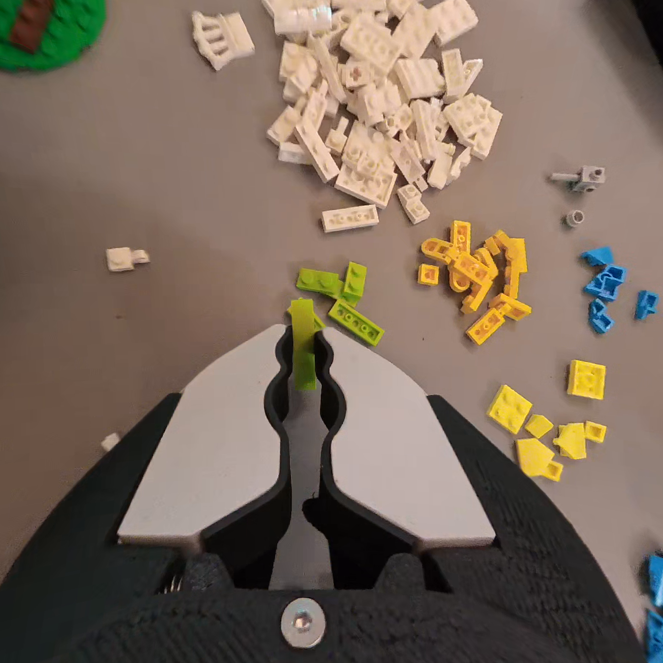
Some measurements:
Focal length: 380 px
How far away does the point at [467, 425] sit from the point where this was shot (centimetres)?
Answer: 8.8 cm.
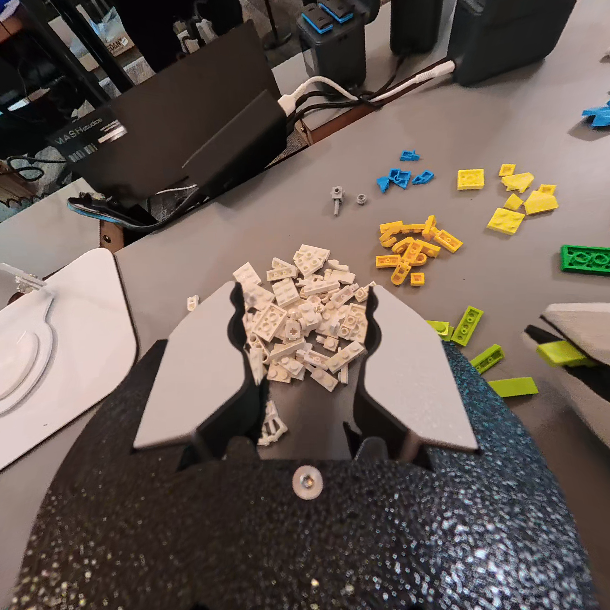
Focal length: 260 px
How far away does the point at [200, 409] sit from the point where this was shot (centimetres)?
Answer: 6.6 cm.
